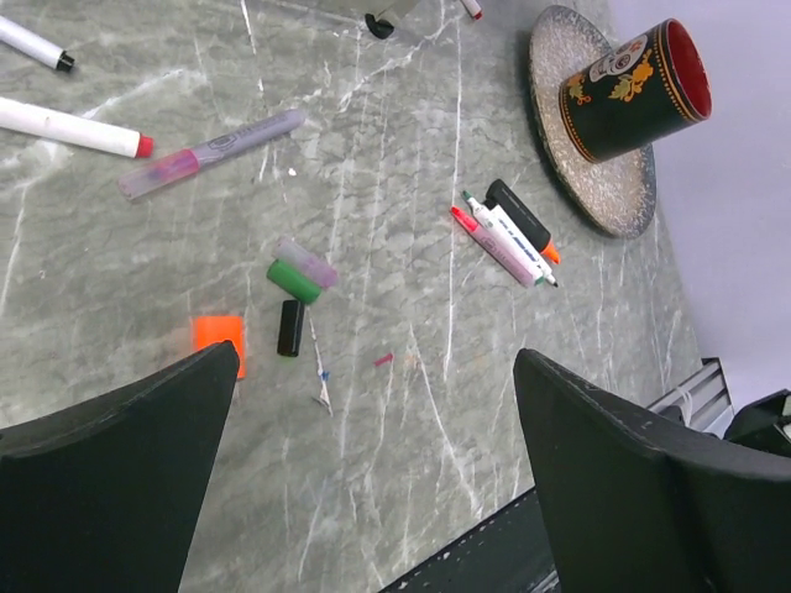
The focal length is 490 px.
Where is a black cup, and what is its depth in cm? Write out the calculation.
Location: (644, 93)
Endpoints: (612, 52), (656, 139)
Apparent size = √((656 − 612)² + (139 − 52)²) = 97 px
Physical size ≈ 9.7 cm
Depth = focal length × physical size / apparent size = 490 × 9.7 / 97 = 49.0 cm
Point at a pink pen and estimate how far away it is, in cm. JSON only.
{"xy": [478, 234], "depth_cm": 38.8}
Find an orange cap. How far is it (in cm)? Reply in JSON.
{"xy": [210, 330], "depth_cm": 23.3}
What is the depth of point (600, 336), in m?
0.497
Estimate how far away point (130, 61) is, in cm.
24.5
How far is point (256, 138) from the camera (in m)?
0.277
